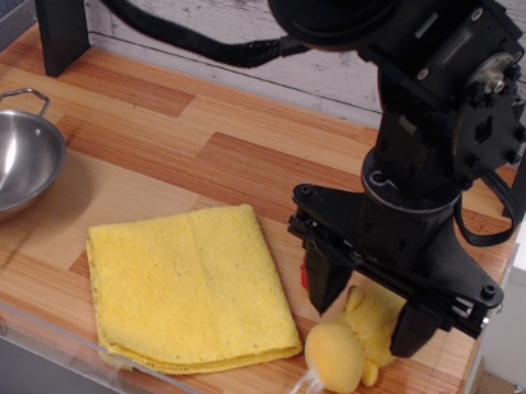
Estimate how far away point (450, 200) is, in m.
0.302
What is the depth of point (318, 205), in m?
0.360
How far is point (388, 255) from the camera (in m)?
0.337
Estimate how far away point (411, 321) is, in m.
0.351
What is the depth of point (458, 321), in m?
0.345
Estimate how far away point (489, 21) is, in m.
0.230
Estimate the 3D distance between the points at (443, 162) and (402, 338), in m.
0.110
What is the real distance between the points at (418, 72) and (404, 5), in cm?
4.6
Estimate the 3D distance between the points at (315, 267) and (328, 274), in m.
0.007
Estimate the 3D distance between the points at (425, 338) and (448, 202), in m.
0.079
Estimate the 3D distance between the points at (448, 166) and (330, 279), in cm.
10.4
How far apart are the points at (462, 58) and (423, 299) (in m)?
0.143
